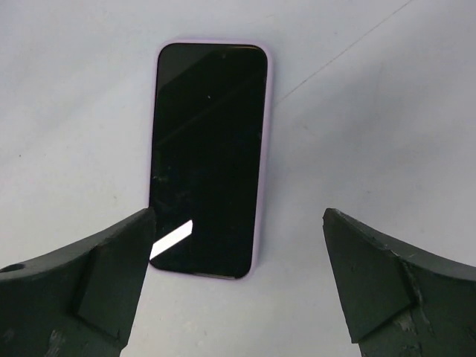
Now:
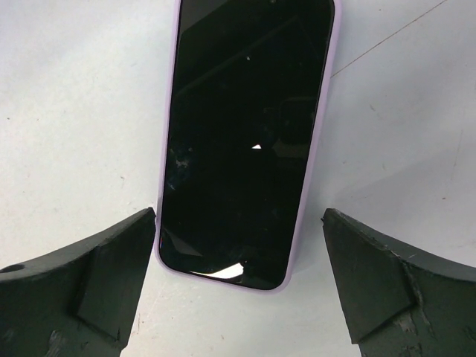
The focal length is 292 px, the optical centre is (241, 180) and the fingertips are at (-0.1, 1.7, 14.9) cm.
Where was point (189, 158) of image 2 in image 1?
[168, 175]
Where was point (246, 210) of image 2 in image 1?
[216, 214]
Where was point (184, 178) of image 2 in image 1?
[165, 190]
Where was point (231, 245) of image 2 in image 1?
[206, 243]
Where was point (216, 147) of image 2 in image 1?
[189, 165]
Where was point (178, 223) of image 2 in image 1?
[162, 228]
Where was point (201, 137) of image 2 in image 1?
[176, 159]
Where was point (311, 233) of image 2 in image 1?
[270, 231]
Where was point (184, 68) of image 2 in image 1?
[161, 108]
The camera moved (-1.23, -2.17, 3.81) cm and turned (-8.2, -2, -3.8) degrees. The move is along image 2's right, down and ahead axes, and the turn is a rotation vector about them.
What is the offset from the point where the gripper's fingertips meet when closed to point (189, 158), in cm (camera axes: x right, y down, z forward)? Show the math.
Same point in image 1: (168, 175)
Lens distortion: small
With the camera's turn undone = (168, 175) rotated by (8.2, 2, 3.8) degrees = (180, 128)
Parallax in y = 128 - 158 = -30 px
Pixels from centre = 128 - 180 = -52 px
Depth = (focal length * move down - pixels from centre * move ahead) / parallax = (292 * (-2.17) - (-52) * 3.81) / (-30) = (-633.64 - (-198.12)) / (-30) = -435.52 / (-30) = 14.5 cm
Right of the camera = (x - centre x) * depth / focal length = (189 - 241) * 14.5 / 292 = -2.6 cm
Down from the camera = (y - centre y) * depth / focal length = (158 - 180) * 14.5 / 292 = -1.1 cm
Offset = (right, down, depth) - fingertips = (-2.6, -1.1, 14.5) - (-0.1, 1.7, 14.9) = (-2.5, -2.8, -0.4) cm
Would the fingertips close on that exact spot? no
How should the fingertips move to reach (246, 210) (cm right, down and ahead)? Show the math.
Same point in image 1: (216, 214)
Lens distortion: small
With the camera's turn undone = (216, 214) rotated by (8.2, 2, 3.8) degrees = (226, 171)
Parallax in y = 171 - 210 = -39 px
Pixels from centre = 171 - 180 = -9 px
Depth = (focal length * move down - pixels from centre * move ahead) / parallax = (292 * (-2.17) - (-9) * 3.81) / (-39) = (-633.64 - (-34.29)) / (-39) = -599.35 / (-39) = 15.4 cm
Right of the camera = (x - centre x) * depth / focal length = (246 - 241) * 15.4 / 292 = 0.3 cm
Down from the camera = (y - centre y) * depth / focal length = (210 - 180) * 15.4 / 292 = 1.6 cm
Offset = (right, down, depth) - fingertips = (0.3, 1.6, 15.4) - (-0.1, 1.7, 14.9) = (0.4, -0.1, 0.5) cm
Would the fingertips close on that exact spot? yes
